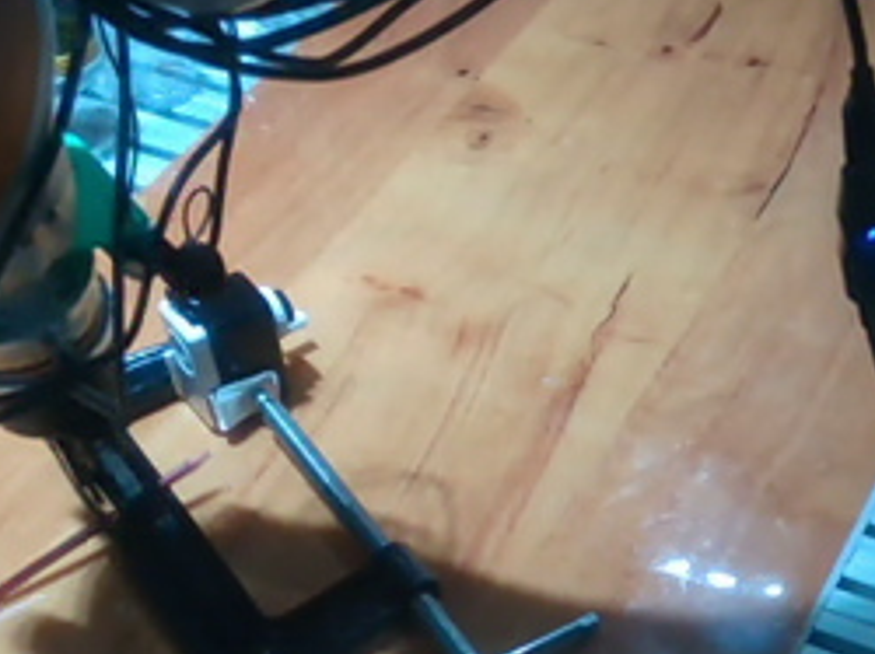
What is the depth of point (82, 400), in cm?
82.4
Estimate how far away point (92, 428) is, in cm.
84.3
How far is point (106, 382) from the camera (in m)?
0.833
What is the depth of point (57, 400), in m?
0.814
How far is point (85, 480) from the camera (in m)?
0.892
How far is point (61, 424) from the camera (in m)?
0.830
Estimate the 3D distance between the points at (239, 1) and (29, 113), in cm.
14.4
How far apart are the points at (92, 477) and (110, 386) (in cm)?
7.8
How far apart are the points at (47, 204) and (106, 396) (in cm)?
14.9
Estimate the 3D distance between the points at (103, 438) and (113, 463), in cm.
1.4
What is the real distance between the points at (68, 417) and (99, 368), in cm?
3.1
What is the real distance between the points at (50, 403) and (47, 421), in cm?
1.4
